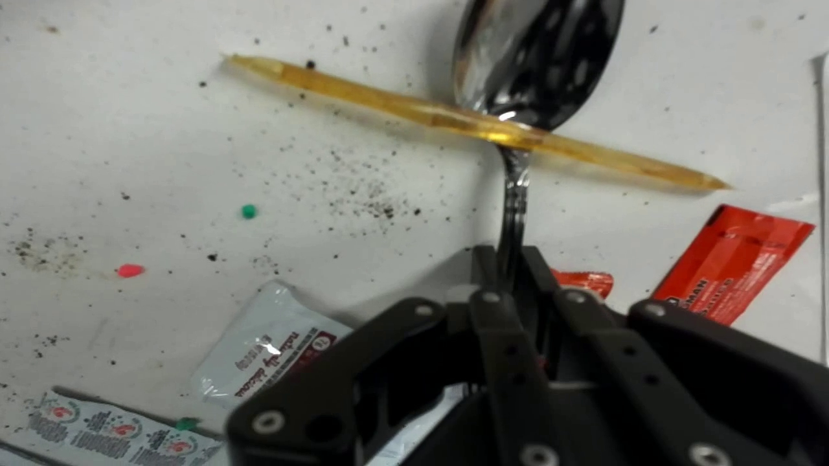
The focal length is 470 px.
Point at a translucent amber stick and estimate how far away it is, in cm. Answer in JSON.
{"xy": [464, 122], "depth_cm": 13.5}
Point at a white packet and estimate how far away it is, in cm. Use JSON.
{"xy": [85, 432], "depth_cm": 20.6}
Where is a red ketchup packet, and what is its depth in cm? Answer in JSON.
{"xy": [743, 246], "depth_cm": 18.6}
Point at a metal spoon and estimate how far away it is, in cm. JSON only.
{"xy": [533, 46], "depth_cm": 12.2}
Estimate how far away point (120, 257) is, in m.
0.160
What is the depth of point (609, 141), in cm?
15.3
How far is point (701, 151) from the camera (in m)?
0.159
